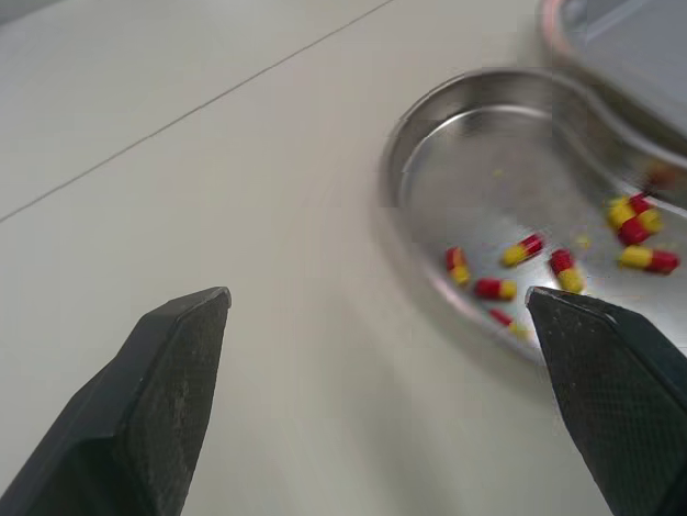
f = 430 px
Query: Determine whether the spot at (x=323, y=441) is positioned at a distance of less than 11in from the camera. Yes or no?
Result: yes
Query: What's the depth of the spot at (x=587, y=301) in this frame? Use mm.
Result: 84mm
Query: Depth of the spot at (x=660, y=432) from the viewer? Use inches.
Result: 2.4in
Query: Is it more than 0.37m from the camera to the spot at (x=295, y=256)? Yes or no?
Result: no
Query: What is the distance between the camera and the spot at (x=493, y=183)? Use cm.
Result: 21.4cm
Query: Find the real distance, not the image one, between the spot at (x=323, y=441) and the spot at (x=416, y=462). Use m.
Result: 0.036m
